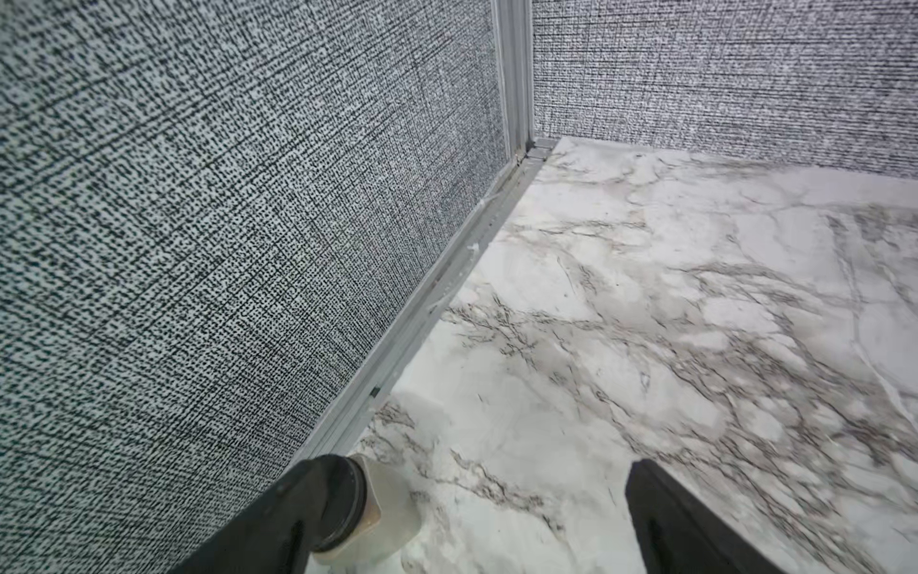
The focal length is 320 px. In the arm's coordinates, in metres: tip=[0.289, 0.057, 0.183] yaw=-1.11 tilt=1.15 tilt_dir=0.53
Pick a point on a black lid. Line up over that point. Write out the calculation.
Black lid: at (345, 479)
Where the gripper would land: (506, 528)
Error right in the image ≈ -0.079 m
Error up in the image ≈ 0.015 m
Image right, in the arm's axes = (cos(yaw), sin(yaw)) = (cos(-1.11), sin(-1.11)) = (0.445, -0.896)
Image up, in the arm's axes = (-sin(yaw), cos(yaw)) = (0.896, 0.445)
Move = error right · image right + error up · image up = -0.079 · (0.445, -0.896) + 0.015 · (0.896, 0.445) = (-0.022, 0.077) m
Goal = tip + move = (0.289, 0.057) + (-0.022, 0.077) = (0.267, 0.134) m
Length of the move = √((-0.022)² + 0.077²) = 0.080 m
Already lined up (within 0.02 m)? 0.080 ≥ 0.02, so no
